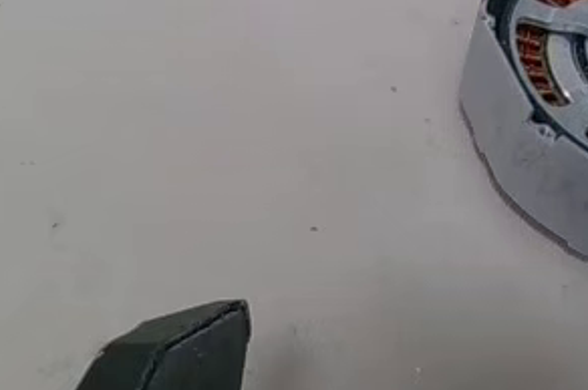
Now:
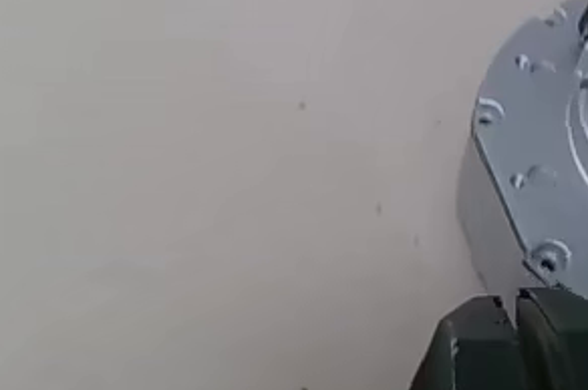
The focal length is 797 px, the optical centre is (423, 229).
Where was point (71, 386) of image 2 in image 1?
[73, 234]
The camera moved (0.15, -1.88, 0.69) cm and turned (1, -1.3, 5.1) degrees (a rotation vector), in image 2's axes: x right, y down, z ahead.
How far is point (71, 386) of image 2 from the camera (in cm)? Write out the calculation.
Same point in image 1: (73, 234)
Lens distortion: small
Corrected for the turn = (73, 234) rotated by (-1, 1.3, -5.1) degrees = (97, 278)
Shift in y = 278 − 386 = -108 px
Pixels from centre = 278 − 229 = 49 px
Depth = (focal length × move down − pixels from centre × move ahead) / shift = (797 × (-1.88) − 49 × 0.69) / (-108) = (-1498.36 − 33.81) / (-108) = -1532.17 / (-108) = 14.2 cm
